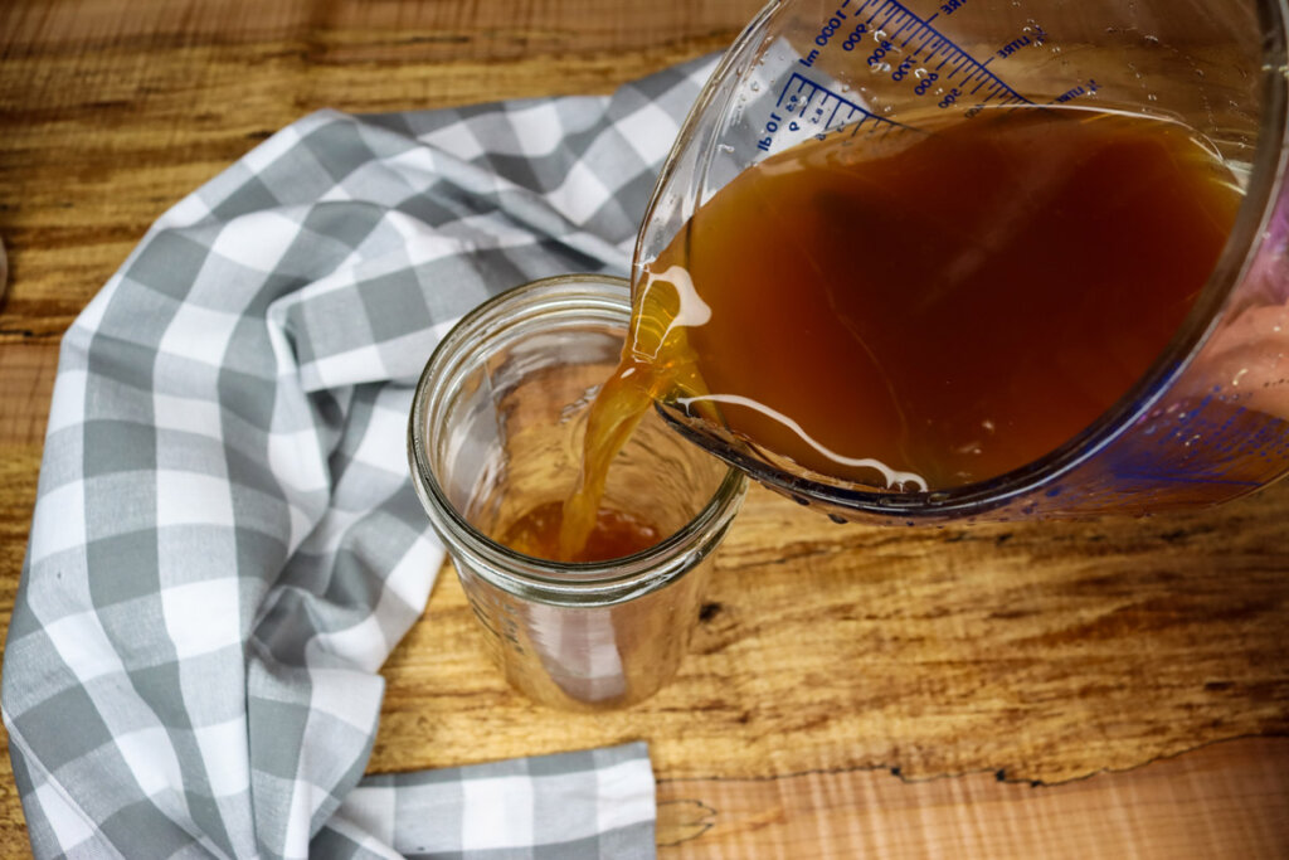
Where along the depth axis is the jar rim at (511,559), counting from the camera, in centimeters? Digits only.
44.0
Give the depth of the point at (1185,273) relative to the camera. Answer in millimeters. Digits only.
401
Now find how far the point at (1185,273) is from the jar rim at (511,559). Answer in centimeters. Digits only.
17.1
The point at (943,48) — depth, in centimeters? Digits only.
44.2
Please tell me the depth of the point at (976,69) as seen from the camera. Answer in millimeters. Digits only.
444
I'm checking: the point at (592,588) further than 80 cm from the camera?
No.
